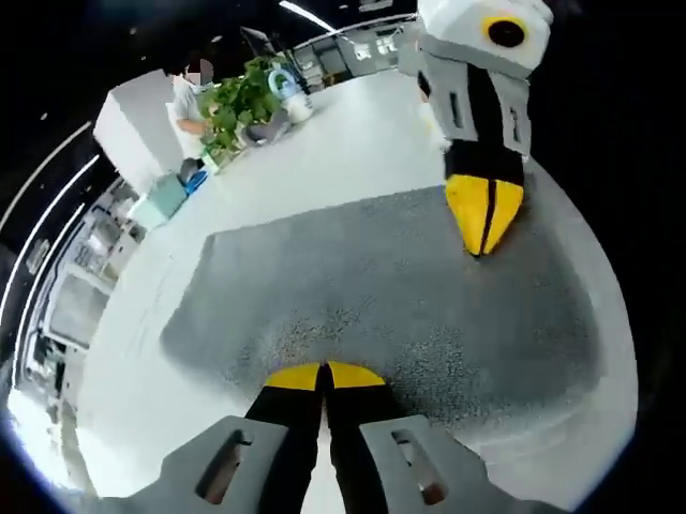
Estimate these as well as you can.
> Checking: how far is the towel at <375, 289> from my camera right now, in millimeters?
150 millimeters
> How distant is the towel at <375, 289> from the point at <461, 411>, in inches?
3.8 inches
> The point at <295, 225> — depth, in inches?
9.3 inches
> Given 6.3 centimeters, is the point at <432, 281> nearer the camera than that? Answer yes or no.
no
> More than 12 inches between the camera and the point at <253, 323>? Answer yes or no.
no
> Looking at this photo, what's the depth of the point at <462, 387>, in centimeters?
8.9 centimeters
